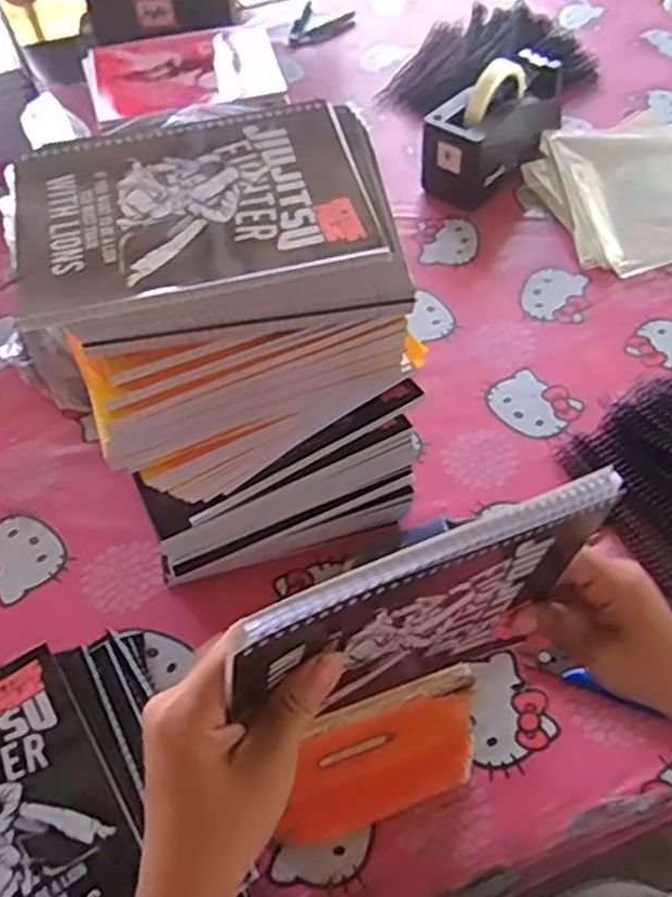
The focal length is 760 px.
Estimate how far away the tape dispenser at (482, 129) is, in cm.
89.2
